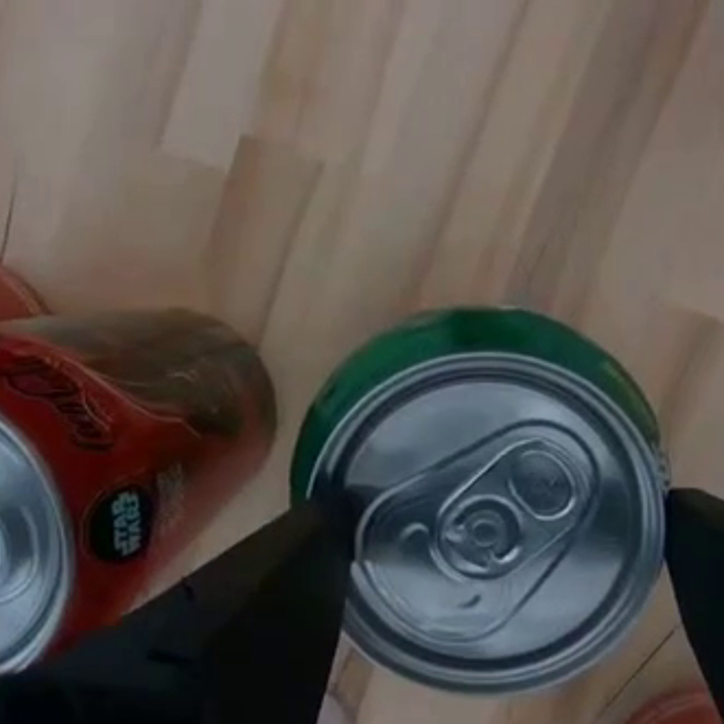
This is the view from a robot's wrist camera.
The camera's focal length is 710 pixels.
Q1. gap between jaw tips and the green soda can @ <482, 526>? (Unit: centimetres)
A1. 0.3 centimetres.

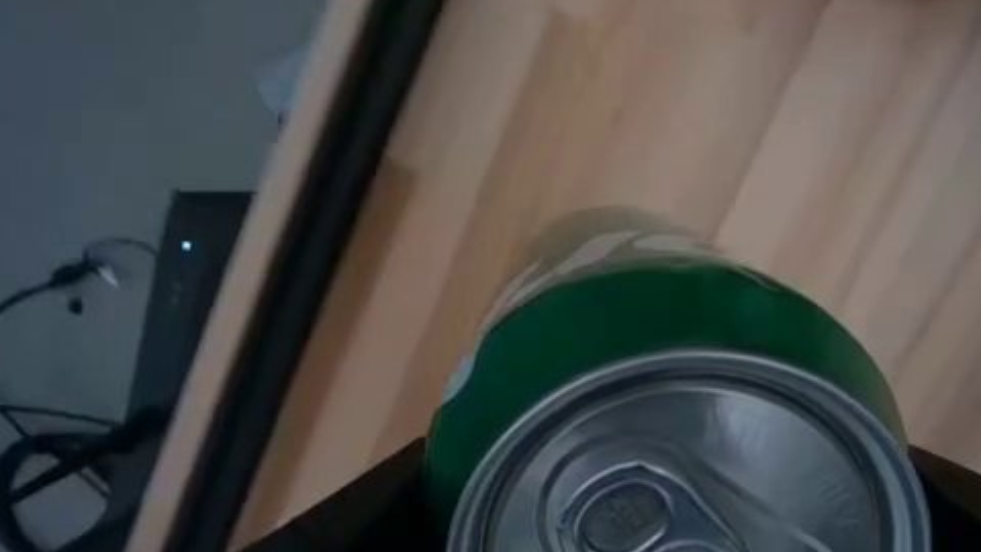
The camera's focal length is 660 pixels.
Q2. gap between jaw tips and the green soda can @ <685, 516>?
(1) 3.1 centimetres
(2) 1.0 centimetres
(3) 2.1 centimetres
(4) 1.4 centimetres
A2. 1

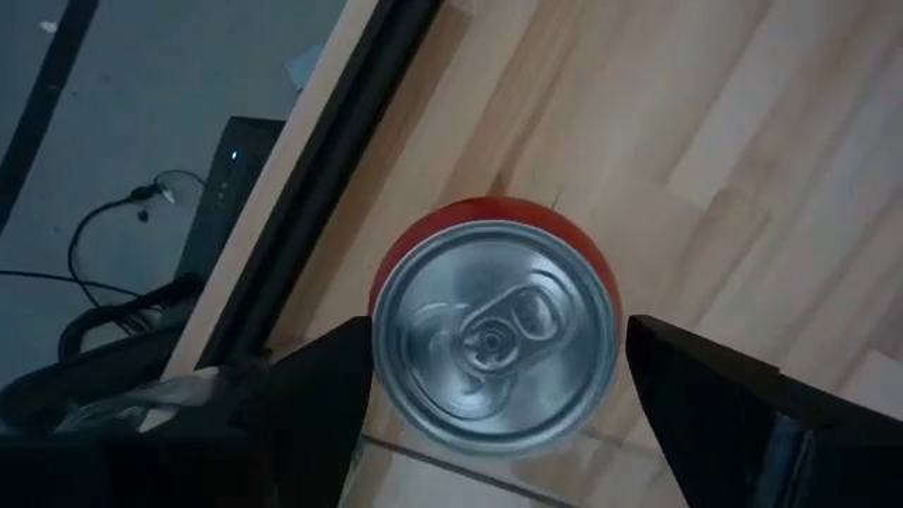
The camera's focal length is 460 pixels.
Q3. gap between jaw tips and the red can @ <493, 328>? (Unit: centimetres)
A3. 0.9 centimetres.

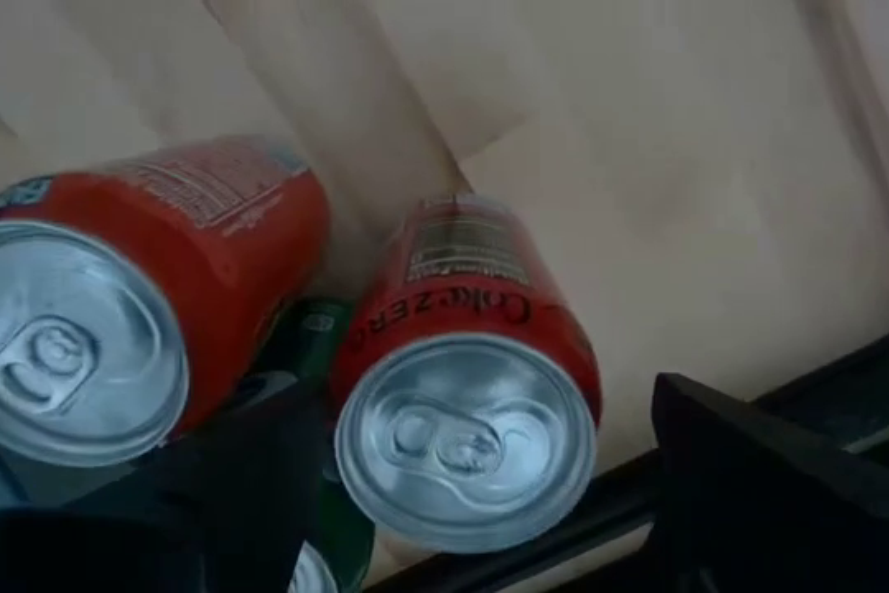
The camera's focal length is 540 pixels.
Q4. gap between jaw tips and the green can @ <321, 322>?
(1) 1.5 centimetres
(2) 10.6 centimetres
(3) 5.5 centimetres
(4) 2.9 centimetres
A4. 2

